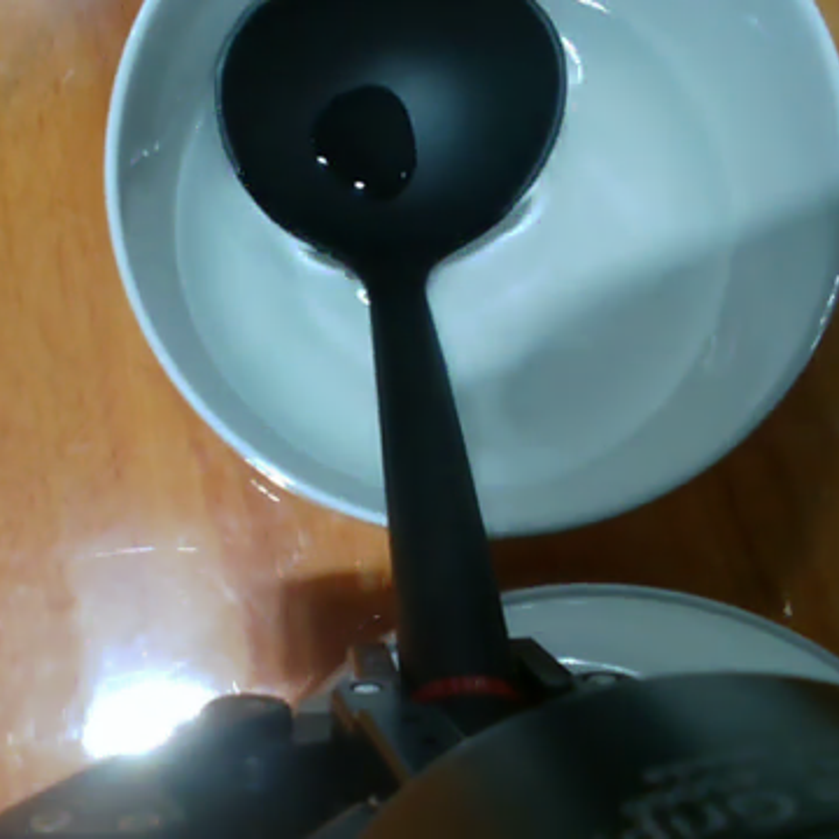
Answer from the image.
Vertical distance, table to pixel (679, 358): 28 mm.
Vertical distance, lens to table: 325 mm.
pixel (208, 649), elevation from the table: 0 mm.
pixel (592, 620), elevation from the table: 82 mm.
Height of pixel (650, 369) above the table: 24 mm.
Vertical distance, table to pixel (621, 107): 22 mm.
